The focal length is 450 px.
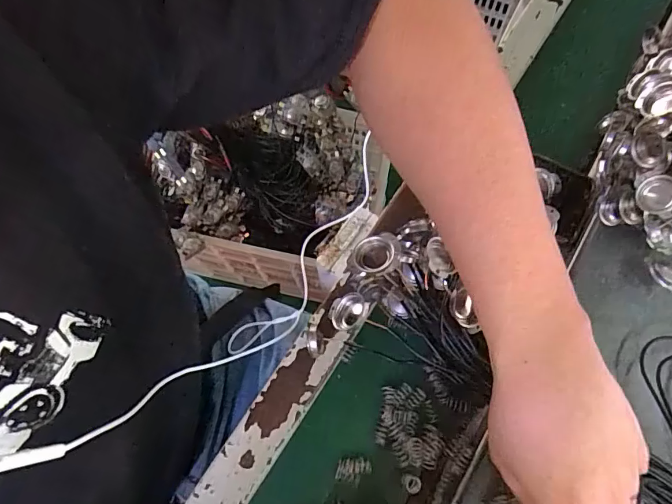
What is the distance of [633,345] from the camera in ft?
1.114

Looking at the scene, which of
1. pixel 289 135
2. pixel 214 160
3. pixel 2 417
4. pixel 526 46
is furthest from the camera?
pixel 214 160

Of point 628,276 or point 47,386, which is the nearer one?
point 47,386

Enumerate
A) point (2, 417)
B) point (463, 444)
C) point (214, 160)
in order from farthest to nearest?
point (214, 160)
point (463, 444)
point (2, 417)

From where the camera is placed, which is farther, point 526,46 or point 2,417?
point 526,46

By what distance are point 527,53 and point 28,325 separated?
503mm

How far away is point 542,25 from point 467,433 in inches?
17.88

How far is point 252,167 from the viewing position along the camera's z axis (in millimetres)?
865

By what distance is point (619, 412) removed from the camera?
0.221 m

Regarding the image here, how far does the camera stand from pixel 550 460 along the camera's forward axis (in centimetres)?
22.0

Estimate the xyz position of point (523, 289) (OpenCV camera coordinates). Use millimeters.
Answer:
(94, 19, 216)

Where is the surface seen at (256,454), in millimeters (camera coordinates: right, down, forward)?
(-59, 156, 350)

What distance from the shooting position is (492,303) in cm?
22.1

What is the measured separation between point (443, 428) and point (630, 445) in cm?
14.6

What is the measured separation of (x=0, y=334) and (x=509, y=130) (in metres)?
0.243

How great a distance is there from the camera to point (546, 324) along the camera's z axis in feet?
0.708

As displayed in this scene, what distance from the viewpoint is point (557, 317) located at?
0.216 metres

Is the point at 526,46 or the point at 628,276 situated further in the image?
the point at 526,46

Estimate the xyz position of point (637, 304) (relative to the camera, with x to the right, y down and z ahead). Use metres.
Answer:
(0.252, 0.044, 0.352)

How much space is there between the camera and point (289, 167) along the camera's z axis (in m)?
0.840

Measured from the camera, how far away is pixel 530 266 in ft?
0.706

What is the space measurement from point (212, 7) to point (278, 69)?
0.135 feet

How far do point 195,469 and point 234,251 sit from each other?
19.74 inches
